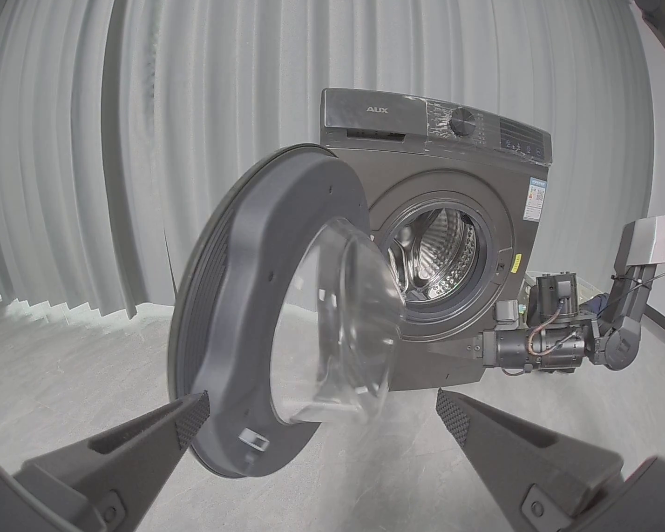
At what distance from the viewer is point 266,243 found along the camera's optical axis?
0.18m

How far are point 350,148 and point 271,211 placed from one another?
0.36m

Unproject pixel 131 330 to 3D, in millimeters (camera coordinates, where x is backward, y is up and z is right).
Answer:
(-921, -310, -970)

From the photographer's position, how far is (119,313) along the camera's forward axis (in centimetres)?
103.2

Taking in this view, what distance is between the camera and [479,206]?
52.9 centimetres

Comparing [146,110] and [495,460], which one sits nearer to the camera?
[495,460]

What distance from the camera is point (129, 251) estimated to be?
0.92 metres

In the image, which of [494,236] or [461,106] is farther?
[494,236]

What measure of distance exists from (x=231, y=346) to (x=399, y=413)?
70.8 cm

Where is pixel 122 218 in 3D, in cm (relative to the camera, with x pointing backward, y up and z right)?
(-85.8, 22.2, -94.4)

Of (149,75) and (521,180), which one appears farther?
(149,75)

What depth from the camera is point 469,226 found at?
60.8cm

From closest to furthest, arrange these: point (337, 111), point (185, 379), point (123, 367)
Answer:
point (185, 379) → point (337, 111) → point (123, 367)

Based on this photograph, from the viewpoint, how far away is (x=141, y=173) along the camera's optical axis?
82.2 centimetres

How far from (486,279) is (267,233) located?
637 millimetres

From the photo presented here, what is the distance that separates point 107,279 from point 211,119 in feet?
2.85

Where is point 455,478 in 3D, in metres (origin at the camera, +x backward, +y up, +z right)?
(-0.464, -0.551, 0.332)

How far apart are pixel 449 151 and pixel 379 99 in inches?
7.21

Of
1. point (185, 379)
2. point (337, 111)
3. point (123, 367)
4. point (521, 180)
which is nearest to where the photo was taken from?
point (185, 379)

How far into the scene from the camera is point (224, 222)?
17.5 centimetres

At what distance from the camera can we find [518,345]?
0.26m

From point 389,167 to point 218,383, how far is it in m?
0.48

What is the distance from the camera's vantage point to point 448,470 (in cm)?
48.6
